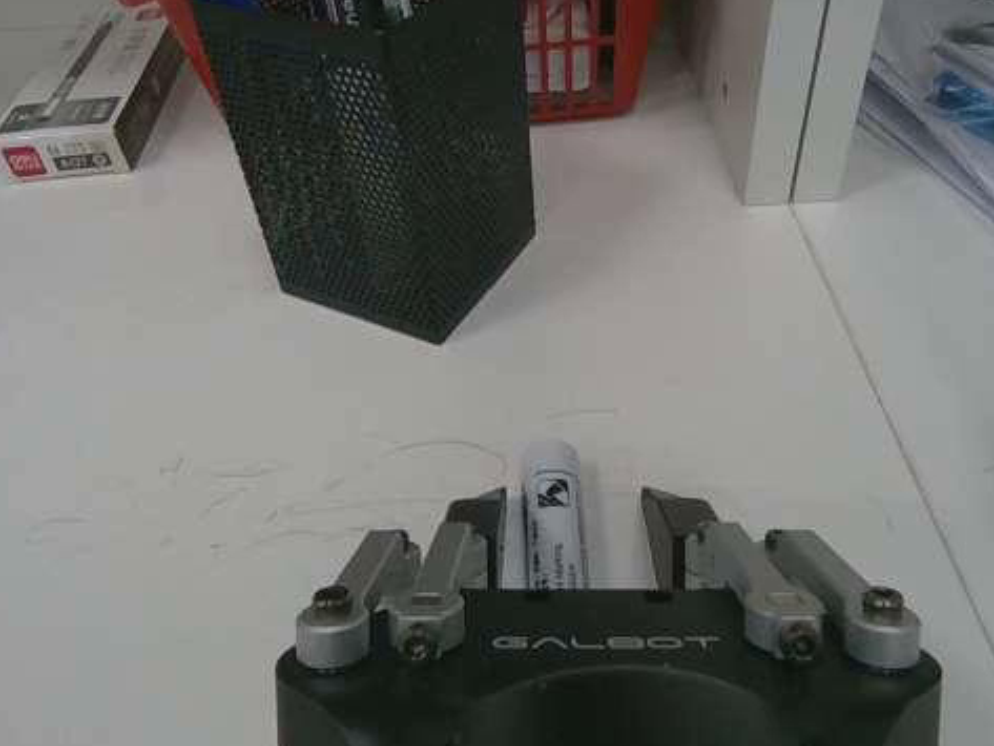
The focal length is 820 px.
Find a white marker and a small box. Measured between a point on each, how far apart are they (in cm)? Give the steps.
White marker: at (553, 511), depth ~ 20.4 cm
Small box: at (87, 114), depth ~ 35.8 cm
Offset across the image ~ 24.5 cm
Depth offset = 35.8 - 20.4 = 15.4 cm
Total distance = sqrt(offset across the image**2 + depth offset**2) = sqrt(24.5**2 + 15.4**2) = 28.9 cm
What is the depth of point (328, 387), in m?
0.259
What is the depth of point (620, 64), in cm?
34.9
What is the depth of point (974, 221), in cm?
30.6
